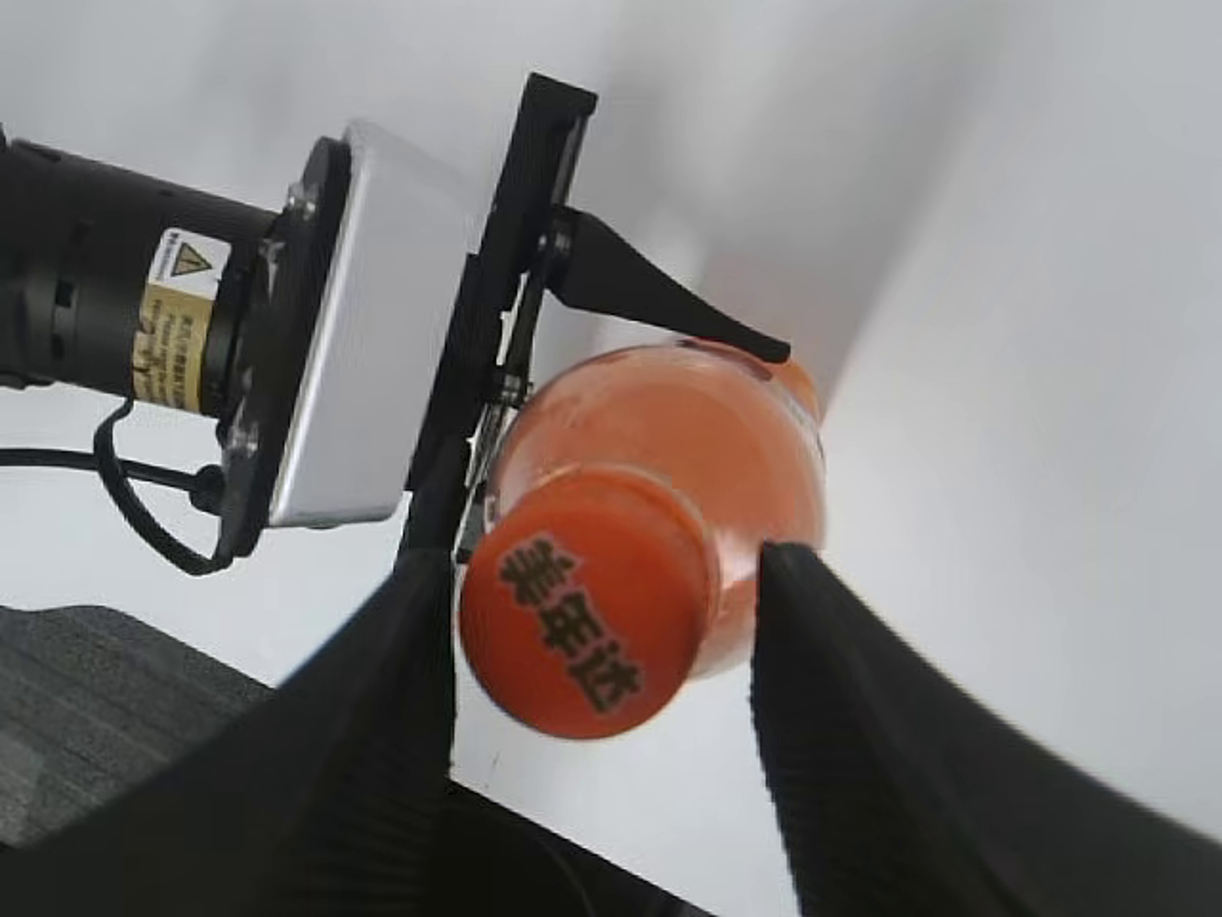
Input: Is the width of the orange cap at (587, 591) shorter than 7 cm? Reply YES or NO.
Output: YES
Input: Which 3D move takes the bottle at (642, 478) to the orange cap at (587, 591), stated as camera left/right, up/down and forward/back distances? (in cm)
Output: 0.7 cm left / 1.3 cm down / 0.9 cm back
